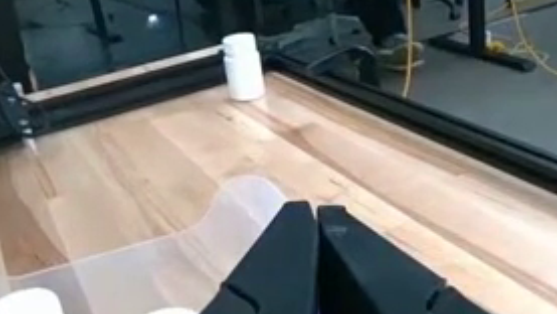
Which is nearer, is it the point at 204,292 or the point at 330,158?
the point at 204,292

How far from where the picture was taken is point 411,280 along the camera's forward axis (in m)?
0.077

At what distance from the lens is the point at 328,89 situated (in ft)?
2.428

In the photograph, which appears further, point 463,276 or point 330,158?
point 330,158

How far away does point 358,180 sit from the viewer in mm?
538

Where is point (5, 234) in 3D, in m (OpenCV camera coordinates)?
(-0.223, 0.063, 0.528)

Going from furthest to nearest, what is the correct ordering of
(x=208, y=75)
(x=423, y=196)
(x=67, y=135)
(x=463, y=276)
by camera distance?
(x=208, y=75)
(x=67, y=135)
(x=423, y=196)
(x=463, y=276)

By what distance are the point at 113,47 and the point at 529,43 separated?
2.181 meters

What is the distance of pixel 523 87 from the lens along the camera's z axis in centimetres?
300.9

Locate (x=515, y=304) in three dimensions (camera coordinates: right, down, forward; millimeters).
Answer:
(133, 82, 374)

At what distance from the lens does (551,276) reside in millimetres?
393

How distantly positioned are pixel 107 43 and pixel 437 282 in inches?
128.89

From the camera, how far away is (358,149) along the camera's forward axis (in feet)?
1.924

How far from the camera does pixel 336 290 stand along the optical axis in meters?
0.085

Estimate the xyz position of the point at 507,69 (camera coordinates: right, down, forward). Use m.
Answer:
(1.145, -0.441, 3.266)

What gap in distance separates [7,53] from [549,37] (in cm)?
314.3

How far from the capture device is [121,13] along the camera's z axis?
321.6 centimetres

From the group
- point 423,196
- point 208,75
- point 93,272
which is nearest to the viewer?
point 93,272

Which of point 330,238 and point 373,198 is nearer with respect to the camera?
point 330,238

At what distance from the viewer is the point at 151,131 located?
695 mm

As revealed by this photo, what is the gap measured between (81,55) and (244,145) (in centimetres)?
262.0

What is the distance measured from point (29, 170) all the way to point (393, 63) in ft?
9.443

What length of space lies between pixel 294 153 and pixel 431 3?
3.508 meters
